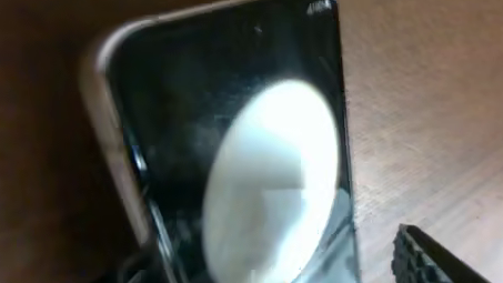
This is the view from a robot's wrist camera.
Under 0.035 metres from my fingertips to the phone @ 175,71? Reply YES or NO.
NO.
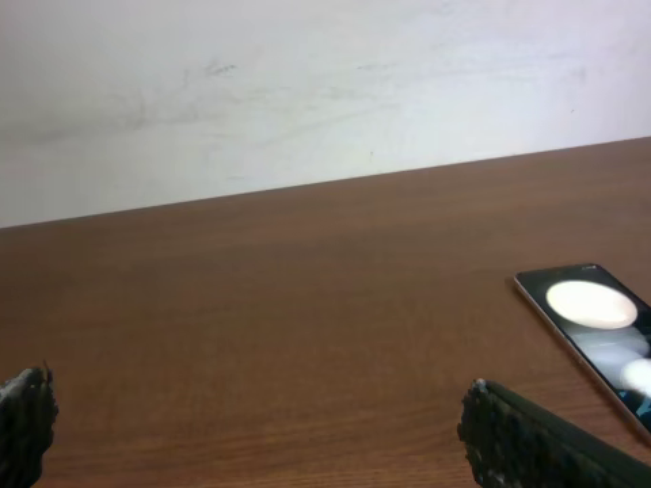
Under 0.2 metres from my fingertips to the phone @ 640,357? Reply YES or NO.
NO.
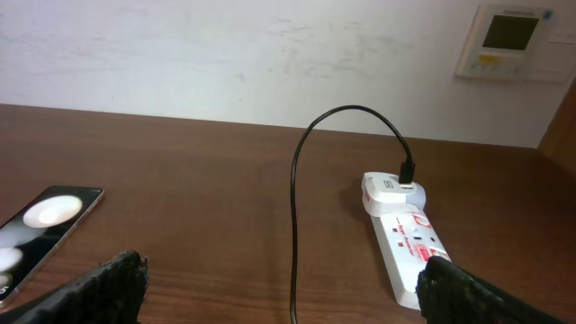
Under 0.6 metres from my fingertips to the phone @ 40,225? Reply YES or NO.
YES.
